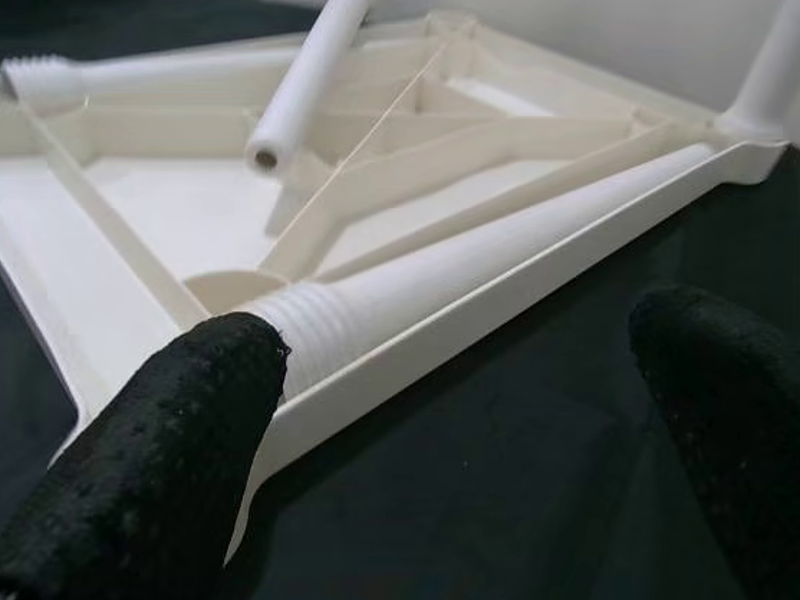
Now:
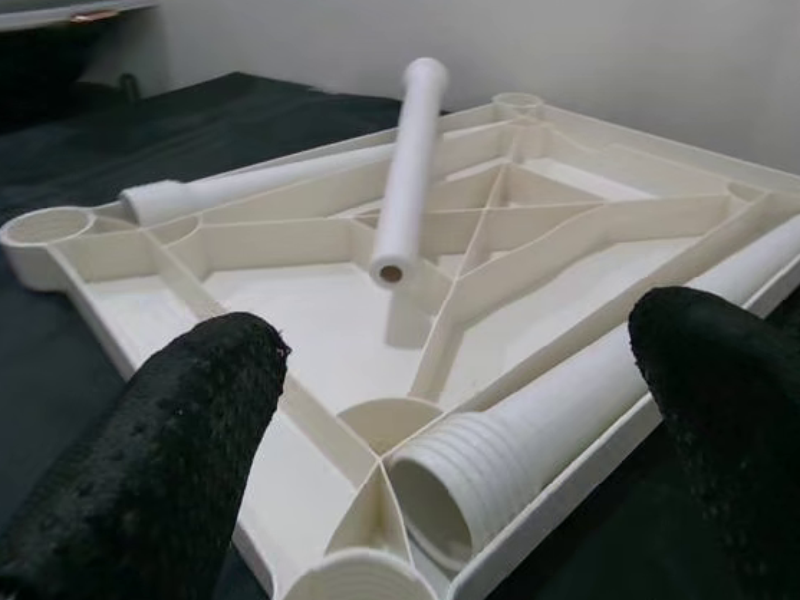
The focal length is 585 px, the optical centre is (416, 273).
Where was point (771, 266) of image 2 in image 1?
[651, 184]
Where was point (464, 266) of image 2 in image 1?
[348, 162]
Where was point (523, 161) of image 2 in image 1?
[447, 79]
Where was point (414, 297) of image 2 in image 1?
[298, 190]
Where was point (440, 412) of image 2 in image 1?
[284, 284]
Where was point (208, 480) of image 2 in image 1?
on the gripper
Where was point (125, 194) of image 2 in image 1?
[4, 66]
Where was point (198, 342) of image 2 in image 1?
on the gripper
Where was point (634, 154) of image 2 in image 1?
[552, 77]
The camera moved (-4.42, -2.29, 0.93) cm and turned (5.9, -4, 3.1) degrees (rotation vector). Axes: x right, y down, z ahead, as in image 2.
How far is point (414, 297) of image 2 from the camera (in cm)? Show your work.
In image 1: (298, 190)
Lens distortion: small
Corrected for the turn = (298, 190) rotated by (-5.9, 4, -3.1) degrees = (338, 257)
Shift in x = 338 - 414 = -76 px
Pixels from centre = 338 - 416 = -78 px
Depth = (focal length * move right - pixels from centre * move ahead) / shift = (585 * (-4.42) - (-78) * 0.93) / (-76) = (-2585.7 - (-72.54)) / (-76) = -2513.16 / (-76) = 33.1 cm
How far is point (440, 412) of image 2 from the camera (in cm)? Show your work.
In image 1: (284, 284)
Lens distortion: small
Corrected for the turn = (284, 284) rotated by (-5.9, 4, -3.1) degrees = (328, 350)
Shift in x = 328 - 440 = -112 px
Pixels from centre = 328 - 416 = -88 px
Depth = (focal length * move right - pixels from centre * move ahead) / shift = (585 * (-4.42) - (-88) * 0.93) / (-112) = (-2585.7 - (-81.84)) / (-112) = -2503.86 / (-112) = 22.4 cm
